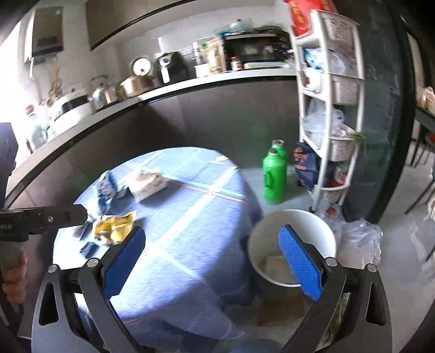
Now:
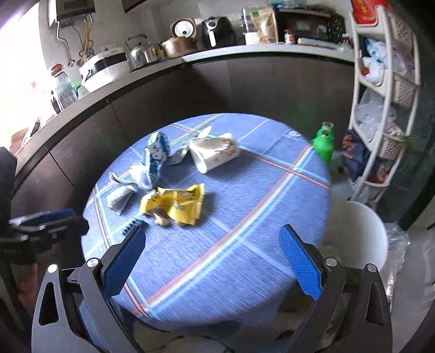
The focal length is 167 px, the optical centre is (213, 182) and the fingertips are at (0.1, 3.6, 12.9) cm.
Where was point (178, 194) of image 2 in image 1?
[115, 220]
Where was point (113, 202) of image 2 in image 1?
[75, 231]
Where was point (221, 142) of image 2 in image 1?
[151, 176]
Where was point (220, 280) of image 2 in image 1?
[141, 282]
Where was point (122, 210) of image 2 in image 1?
[81, 237]
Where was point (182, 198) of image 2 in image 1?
[118, 222]
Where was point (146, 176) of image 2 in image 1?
[97, 208]
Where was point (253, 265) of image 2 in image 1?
[166, 271]
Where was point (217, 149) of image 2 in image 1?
[146, 182]
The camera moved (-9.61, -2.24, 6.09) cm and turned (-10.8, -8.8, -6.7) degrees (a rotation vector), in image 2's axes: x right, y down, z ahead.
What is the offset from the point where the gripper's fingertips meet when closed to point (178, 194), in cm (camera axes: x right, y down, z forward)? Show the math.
Same point in image 1: (115, 220)
Lens distortion: too large to triangulate
Depth by eye ≈ 25.1 cm
Right of the camera = (x - centre x) × depth / focal length = (178 - 213) × 25.1 / 167 = -5.3 cm
Down from the camera = (y - centre y) × depth / focal length = (194 - 182) × 25.1 / 167 = 1.8 cm
Offset = (right, down, depth) - fingertips = (-5.3, 1.8, 25.1) - (0.1, 3.6, 12.9) = (-5.4, -1.8, 12.2) cm
If I closed now, would that point be between the fingertips? no
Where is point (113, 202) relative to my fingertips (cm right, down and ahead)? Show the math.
Same point in image 1: (75, 231)
Lens distortion: too large to triangulate
Depth by eye ≈ 28.5 cm
Right of the camera ≈ -19.6 cm
Down from the camera ≈ 4.0 cm
Offset = (right, down, depth) - fingertips = (-19.6, 4.0, 28.5) - (0.1, 3.6, 12.9) = (-19.7, 0.4, 15.6) cm
If I closed now, would that point be between the fingertips? no
